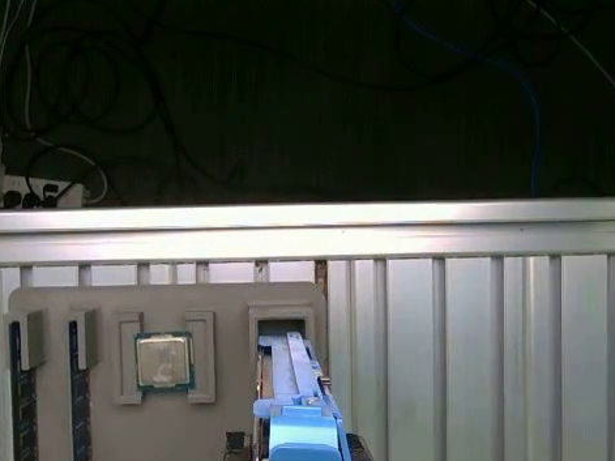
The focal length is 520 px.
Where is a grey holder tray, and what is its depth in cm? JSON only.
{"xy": [171, 439], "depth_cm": 33.8}
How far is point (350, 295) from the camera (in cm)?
34.6
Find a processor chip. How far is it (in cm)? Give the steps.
Location: (165, 361)
Edge pixels: (163, 331), (166, 389)
Size in the image = √((166 − 163)² + (389 − 331)²) = 58 px
Physical size ≈ 3.7 cm
Depth = focal length × physical size / size in the image = 520 × 3.7 / 58 = 33.2 cm
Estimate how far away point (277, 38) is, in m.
1.158
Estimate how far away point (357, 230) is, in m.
0.346
